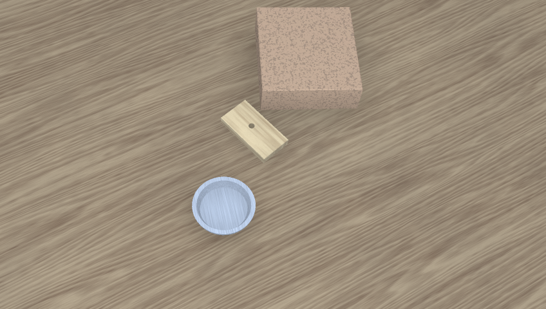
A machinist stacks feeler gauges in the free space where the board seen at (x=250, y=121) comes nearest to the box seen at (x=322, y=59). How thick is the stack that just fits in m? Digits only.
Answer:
0.007
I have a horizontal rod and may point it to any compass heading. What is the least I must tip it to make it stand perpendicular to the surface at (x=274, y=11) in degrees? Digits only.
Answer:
89
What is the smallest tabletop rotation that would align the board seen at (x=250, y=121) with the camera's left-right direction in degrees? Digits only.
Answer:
46
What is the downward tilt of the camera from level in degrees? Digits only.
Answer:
60
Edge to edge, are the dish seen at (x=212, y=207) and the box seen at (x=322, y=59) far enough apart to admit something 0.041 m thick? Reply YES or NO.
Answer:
YES
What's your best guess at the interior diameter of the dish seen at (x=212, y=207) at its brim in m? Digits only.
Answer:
0.049
